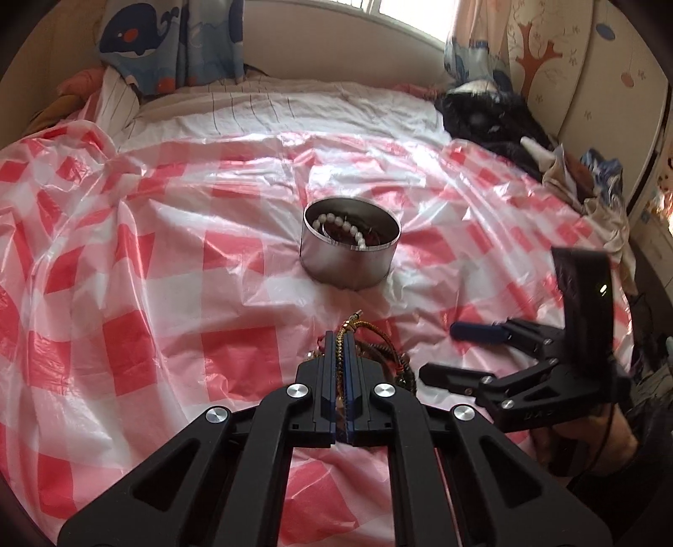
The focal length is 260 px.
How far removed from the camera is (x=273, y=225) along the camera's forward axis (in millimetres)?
270

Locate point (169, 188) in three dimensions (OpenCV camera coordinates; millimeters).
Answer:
(-187, -97, 239)

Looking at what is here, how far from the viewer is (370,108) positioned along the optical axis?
0.724m

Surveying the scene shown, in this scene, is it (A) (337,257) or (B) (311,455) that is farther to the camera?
(A) (337,257)

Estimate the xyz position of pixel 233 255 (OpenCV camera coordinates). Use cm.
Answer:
(-8.9, -1.6, 21.6)

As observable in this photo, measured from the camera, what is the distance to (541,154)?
521 millimetres

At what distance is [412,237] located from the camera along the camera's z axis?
0.309 meters

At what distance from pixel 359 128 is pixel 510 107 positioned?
0.573 meters

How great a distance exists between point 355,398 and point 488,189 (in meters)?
0.571

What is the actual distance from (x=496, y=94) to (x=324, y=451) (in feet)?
3.550

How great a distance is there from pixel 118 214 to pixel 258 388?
238 millimetres

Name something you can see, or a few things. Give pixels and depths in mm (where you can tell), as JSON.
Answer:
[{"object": "gold-and-olive braided cord bracelet", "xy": [366, 333]}, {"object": "red-and-white checked plastic sheet", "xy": [168, 236], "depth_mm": 210}]

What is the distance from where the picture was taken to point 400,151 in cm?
51.5

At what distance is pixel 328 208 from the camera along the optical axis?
28.0 centimetres

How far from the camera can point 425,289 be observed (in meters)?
0.256

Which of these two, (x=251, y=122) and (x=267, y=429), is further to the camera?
(x=251, y=122)

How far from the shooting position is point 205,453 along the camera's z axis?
0.163 ft

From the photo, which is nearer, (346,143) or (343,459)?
(343,459)
